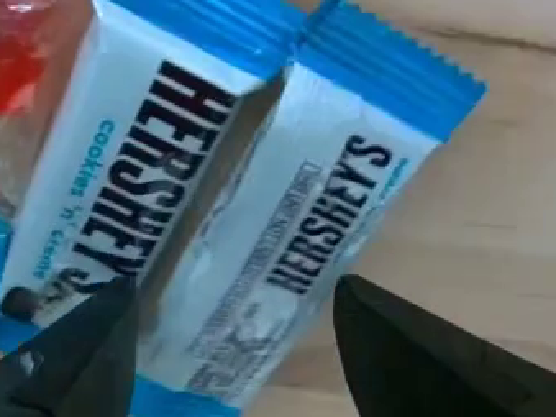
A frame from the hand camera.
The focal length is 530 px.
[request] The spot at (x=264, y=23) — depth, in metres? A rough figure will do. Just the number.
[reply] 0.09
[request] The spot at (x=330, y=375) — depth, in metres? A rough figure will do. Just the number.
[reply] 0.13
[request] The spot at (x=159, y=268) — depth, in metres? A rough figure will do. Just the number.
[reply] 0.10
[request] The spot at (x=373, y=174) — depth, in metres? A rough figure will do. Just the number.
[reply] 0.10
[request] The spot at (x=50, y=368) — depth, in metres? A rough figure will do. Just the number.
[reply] 0.06
